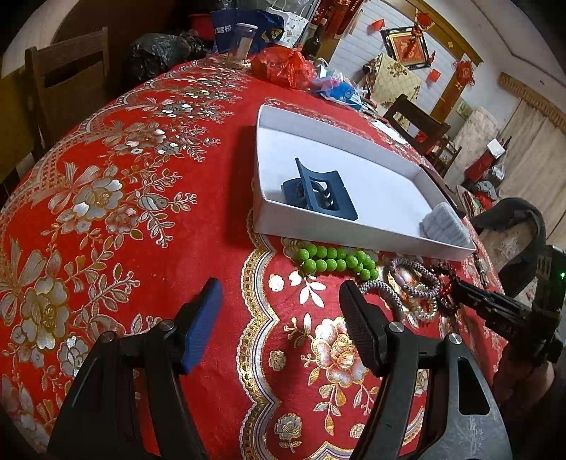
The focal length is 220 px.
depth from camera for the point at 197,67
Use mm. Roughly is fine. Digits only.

495

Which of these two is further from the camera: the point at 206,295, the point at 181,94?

point at 181,94

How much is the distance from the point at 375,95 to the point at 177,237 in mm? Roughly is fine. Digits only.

3077

